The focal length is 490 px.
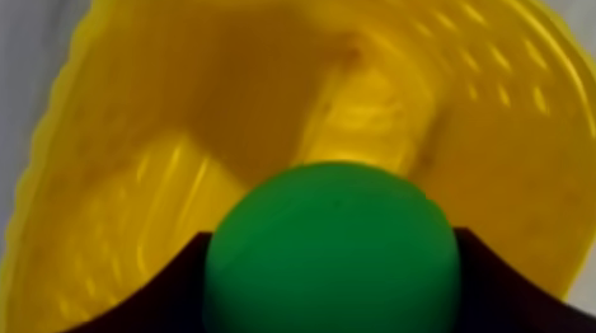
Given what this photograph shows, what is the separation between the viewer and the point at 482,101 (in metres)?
0.206

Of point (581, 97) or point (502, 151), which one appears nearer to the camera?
point (581, 97)

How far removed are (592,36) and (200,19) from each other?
0.217 metres

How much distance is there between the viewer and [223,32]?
0.219 meters

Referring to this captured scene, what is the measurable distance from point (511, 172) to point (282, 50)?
118mm

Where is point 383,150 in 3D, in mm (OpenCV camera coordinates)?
(42, -8, 241)

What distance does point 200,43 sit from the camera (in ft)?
0.705

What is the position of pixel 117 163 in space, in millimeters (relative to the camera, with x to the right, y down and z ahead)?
(-79, -1, 205)

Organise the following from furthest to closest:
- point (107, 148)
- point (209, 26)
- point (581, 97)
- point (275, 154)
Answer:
point (275, 154), point (209, 26), point (107, 148), point (581, 97)

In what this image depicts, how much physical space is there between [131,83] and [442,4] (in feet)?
0.408

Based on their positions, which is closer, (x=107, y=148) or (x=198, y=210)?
(x=107, y=148)

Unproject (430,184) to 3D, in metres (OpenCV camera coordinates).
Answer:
(0.065, 0.009, 0.238)

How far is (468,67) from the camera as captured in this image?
201mm

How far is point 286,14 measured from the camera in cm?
21.9

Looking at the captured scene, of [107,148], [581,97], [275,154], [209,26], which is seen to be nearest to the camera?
[581,97]

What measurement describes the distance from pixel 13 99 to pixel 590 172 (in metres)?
0.280

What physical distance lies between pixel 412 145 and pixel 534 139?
71 millimetres

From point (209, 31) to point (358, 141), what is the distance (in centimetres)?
8.9

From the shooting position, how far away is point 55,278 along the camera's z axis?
180mm

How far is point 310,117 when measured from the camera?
0.237 meters

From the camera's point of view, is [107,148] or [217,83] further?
[217,83]

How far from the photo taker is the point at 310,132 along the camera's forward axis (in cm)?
23.8

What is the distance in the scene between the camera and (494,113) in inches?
7.87
